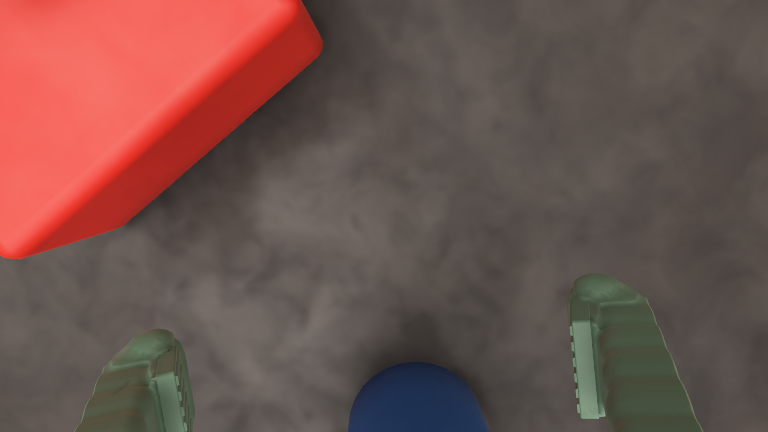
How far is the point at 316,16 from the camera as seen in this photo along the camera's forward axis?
370 millimetres

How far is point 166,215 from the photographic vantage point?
0.384 m

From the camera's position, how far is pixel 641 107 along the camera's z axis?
37.8 centimetres

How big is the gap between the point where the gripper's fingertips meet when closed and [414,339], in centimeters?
17.0

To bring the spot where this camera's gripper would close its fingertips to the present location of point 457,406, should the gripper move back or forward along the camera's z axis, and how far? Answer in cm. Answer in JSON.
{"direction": "forward", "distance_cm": 11.1}

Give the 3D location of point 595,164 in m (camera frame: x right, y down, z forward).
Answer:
(0.135, -0.033, 0.382)

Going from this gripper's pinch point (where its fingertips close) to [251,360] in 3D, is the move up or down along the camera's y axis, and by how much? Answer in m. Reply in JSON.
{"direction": "down", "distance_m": 0.044}

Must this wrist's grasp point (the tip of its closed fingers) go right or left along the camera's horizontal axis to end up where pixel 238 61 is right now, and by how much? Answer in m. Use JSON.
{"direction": "left", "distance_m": 0.061}

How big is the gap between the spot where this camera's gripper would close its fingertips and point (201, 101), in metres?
0.135

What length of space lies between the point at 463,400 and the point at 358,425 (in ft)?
0.209

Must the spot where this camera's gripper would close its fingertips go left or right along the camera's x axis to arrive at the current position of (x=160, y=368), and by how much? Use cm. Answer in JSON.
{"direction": "left", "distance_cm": 7.0}

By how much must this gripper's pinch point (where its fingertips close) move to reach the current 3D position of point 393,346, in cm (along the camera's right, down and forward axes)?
(0.8, 3.4, 16.7)

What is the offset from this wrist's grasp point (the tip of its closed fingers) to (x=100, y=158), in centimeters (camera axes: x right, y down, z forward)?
(-12.1, -7.7, 3.3)

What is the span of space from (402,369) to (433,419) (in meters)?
0.073

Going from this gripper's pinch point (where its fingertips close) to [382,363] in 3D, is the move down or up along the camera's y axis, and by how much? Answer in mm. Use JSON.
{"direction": "down", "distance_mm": 46}

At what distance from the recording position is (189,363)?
1.297 ft

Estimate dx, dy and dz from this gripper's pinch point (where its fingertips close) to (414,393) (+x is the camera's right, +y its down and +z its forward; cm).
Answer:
(1.9, 5.1, 11.8)

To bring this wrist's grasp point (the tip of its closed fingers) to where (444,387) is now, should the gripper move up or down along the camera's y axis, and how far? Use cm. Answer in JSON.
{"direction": "down", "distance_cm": 5.2}

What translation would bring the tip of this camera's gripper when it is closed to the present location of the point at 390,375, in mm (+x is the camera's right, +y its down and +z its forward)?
(6, 50, 154)
